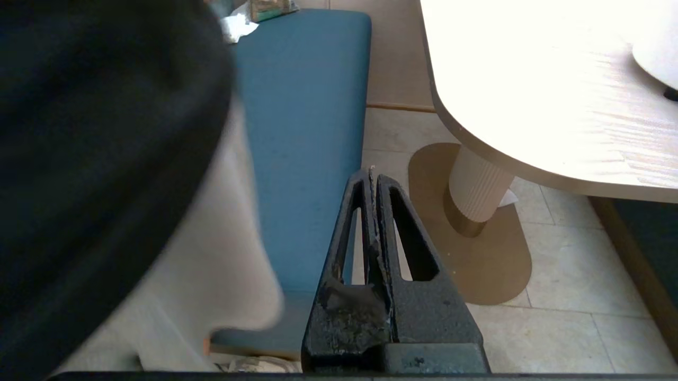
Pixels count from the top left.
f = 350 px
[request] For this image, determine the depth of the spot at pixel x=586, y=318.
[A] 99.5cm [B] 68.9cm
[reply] A
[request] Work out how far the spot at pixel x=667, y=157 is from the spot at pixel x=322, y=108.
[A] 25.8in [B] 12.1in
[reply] A
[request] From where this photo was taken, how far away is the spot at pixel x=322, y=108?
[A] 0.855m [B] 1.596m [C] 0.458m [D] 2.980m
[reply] A
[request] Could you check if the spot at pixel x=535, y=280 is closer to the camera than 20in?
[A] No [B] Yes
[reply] A
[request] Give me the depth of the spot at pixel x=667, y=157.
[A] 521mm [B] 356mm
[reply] B
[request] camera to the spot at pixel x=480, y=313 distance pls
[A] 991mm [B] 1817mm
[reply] A
